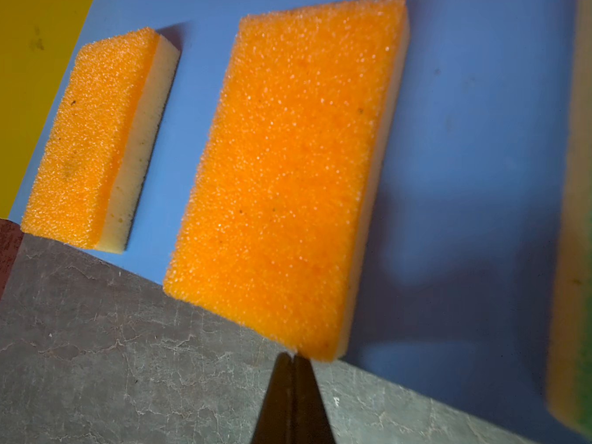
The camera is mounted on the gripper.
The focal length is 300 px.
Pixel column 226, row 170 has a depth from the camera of 4.5 inches.
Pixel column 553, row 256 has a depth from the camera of 3.4 inches.
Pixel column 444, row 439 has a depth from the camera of 8.2 inches.
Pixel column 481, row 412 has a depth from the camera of 3.4 inches.
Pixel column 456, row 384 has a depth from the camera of 3.5 inches.
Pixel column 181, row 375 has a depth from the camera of 11.8 inches.
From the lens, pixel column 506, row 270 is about 3.5 inches away.
